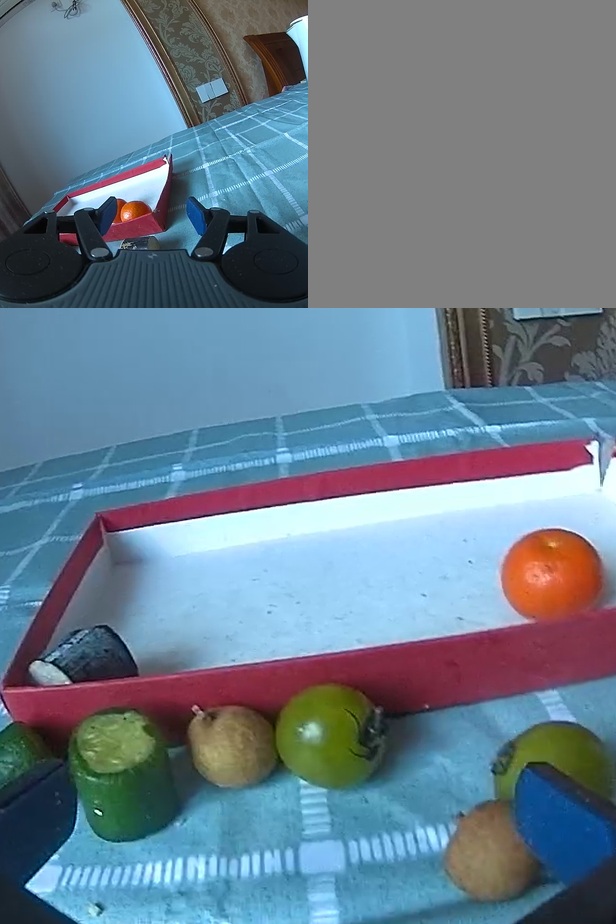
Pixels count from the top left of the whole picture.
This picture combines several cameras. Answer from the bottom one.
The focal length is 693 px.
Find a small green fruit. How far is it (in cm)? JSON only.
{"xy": [0, 757], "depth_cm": 21.6}
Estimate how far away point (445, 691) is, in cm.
23.9
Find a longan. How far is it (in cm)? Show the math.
Pixel: (232, 747)
Edges: (189, 748), (276, 746)
Span in pixels = sqrt((276 - 189)^2 + (748 - 746)^2) = 87 px
Physical span: about 2.8 cm
Distance = focal length * physical span / span in pixels = 693 * 2.8 / 87 = 22.3 cm
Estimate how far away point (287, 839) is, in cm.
20.2
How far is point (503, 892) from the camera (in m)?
0.16
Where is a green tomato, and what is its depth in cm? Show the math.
Pixel: (330, 736)
Edges: (275, 736), (384, 736)
Span in pixels = 384 - 275 = 109 px
Physical span: about 3.4 cm
Distance = focal length * physical span / span in pixels = 693 * 3.4 / 109 = 21.6 cm
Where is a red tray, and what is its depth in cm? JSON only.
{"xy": [410, 661], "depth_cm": 23.1}
